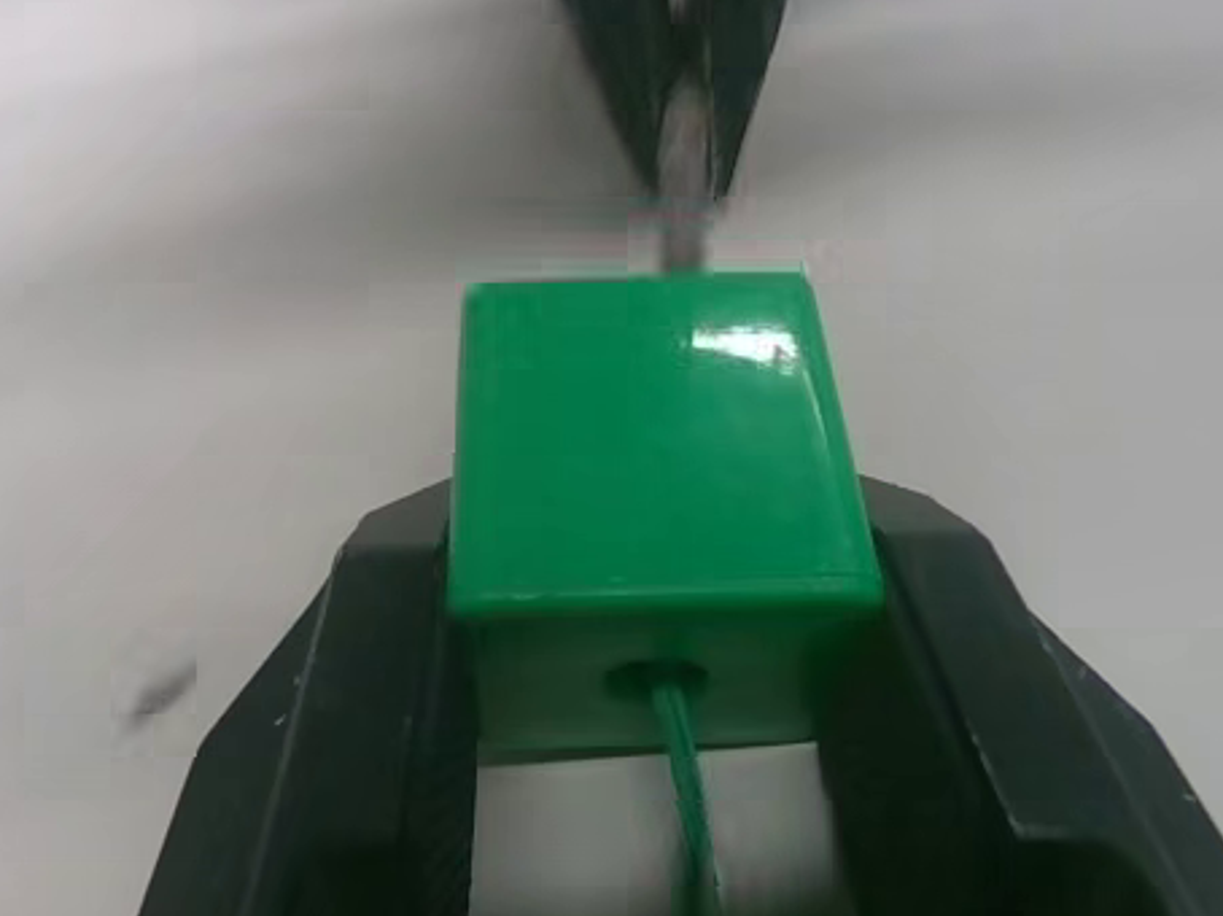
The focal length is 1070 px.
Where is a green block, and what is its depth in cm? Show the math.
Position in the image: (658, 507)
Edge pixels: (452, 523), (861, 503)
Apparent span = sqrt((861 - 452)^2 + (523 - 503)^2) = 409 px
Physical span ≈ 2.8 cm
Depth = focal length * physical span / apparent span = 1070 * 2.8 / 409 = 7.3 cm
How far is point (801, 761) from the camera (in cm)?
8.8
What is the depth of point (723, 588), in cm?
6.9
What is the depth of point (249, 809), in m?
0.061
